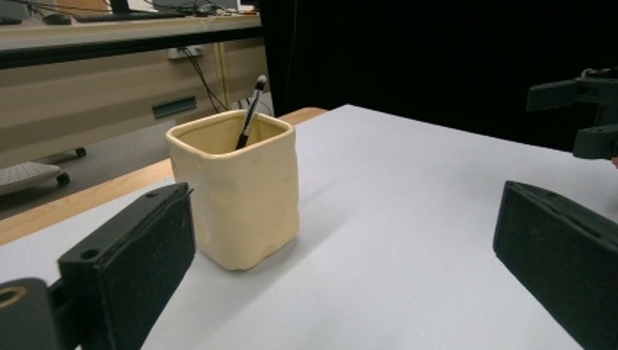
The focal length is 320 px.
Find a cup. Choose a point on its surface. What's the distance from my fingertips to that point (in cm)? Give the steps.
Where the fingertips would meet: pixel (336, 195), depth ≈ 11.4 cm
Cup: pixel (241, 180), depth ≈ 21.8 cm
Ahead = object depth - fingertip depth = 21.8 - 11.4 = 10.4 cm
Right of the fingertips ≈ -5.6 cm
Down from the fingertips ≈ -0.4 cm
Distance = √(ahead² + right² + down²) = √(10.4² + (-5.6)² + (-0.4)²) = 11.8 cm
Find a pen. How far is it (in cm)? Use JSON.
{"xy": [260, 83], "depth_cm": 27.2}
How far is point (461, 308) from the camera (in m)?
0.229
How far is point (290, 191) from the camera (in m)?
0.263
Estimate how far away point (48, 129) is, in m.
1.150
